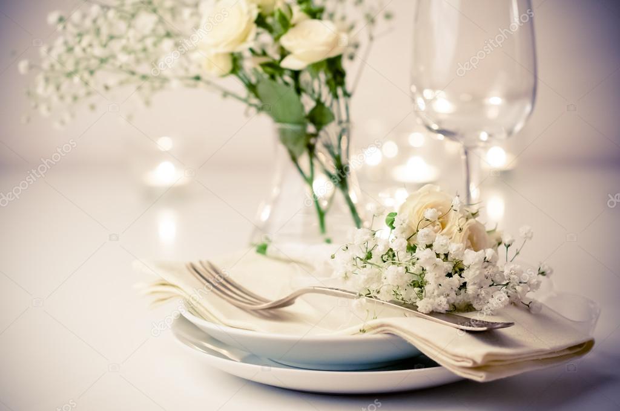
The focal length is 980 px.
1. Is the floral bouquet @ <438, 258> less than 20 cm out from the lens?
no
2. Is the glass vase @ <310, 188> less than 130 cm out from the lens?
yes
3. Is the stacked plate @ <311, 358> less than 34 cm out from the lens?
no
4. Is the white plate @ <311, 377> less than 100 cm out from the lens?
yes
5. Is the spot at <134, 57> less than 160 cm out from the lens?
yes
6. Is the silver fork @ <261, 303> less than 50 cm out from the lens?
no
